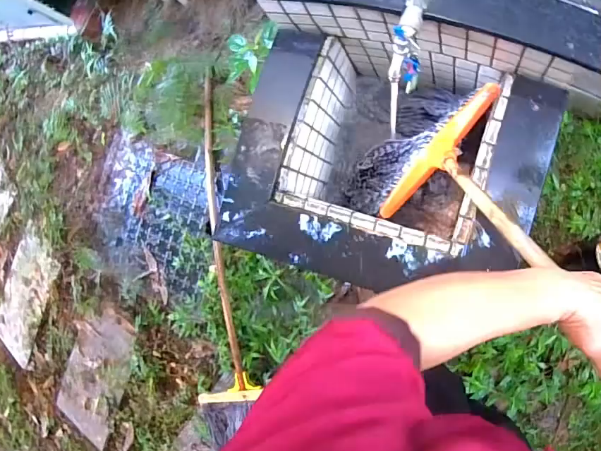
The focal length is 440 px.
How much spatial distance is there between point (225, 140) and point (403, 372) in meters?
1.232

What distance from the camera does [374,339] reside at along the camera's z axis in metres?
0.274

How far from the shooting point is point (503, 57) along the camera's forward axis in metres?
0.700

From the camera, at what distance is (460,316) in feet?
1.094

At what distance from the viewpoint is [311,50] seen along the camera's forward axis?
0.868 m

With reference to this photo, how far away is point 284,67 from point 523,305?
72.4 cm

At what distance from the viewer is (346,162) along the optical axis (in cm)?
114.3

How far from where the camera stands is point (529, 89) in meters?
0.736

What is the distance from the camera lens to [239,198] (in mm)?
926

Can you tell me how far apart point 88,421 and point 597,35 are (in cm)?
210.0

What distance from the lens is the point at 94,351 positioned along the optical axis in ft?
5.154

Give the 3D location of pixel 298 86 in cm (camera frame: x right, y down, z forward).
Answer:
(-1.7, -28.8, 88.1)

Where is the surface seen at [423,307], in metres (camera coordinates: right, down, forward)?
(0.101, 0.067, 0.344)

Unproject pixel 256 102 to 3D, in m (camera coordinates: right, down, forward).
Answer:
(-0.106, -0.266, 0.922)

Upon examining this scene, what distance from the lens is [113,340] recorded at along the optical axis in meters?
1.525

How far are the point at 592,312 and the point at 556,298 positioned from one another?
4.2 centimetres
